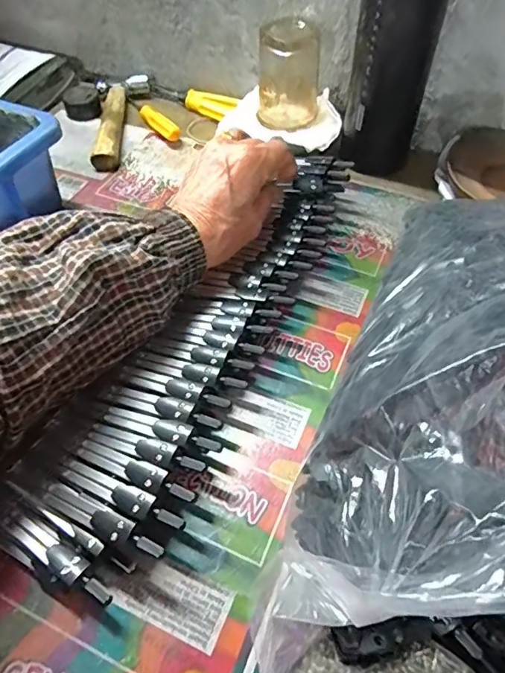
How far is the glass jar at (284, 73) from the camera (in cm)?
44.9
